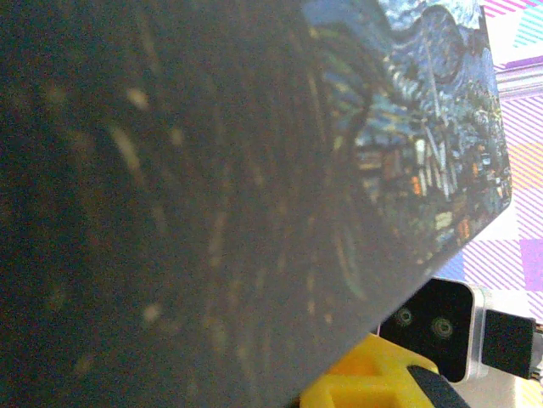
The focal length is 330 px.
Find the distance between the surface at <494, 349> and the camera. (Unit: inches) 5.3
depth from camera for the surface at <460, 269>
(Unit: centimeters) 60.8
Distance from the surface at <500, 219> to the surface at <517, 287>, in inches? 4.7
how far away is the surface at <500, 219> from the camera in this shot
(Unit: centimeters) 59.9
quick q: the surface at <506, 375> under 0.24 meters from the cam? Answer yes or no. Yes
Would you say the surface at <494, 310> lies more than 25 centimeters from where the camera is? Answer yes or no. No
